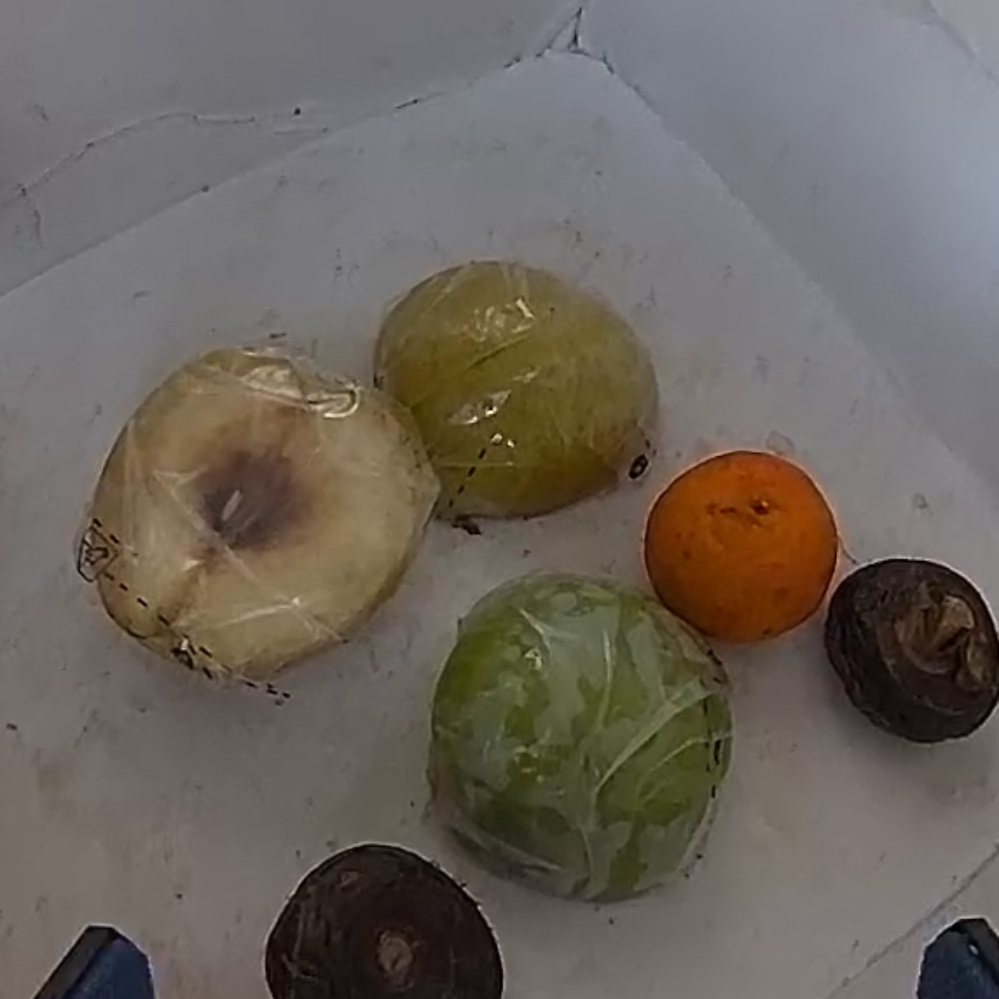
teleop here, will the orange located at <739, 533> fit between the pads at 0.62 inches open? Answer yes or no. no
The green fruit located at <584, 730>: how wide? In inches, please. approximately 2.1 inches
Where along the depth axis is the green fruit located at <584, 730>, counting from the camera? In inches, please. approximately 7.1 inches
